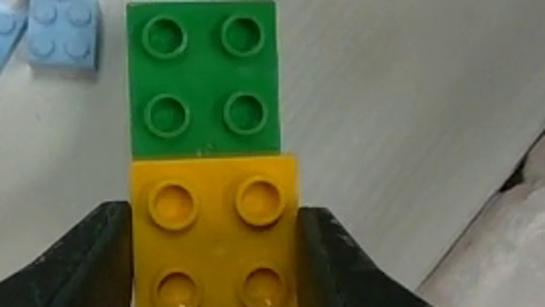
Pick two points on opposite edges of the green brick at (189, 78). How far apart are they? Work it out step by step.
Physical size ≈ 2.9 cm
Edges: (130, 81), (277, 75)
Apparent size = √((277 − 130)² + (81 − 75)²) = 147 px
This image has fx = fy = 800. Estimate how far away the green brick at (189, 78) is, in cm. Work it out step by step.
Depth = focal length × physical size / apparent size = 800 × 2.9 / 147 = 15.8 cm
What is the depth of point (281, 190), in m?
0.148
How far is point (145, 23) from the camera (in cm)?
16.0
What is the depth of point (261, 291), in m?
0.150
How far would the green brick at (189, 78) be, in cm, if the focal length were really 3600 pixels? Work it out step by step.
Depth = focal length × physical size / apparent size = 3600 × 2.9 / 147 = 71.0 cm
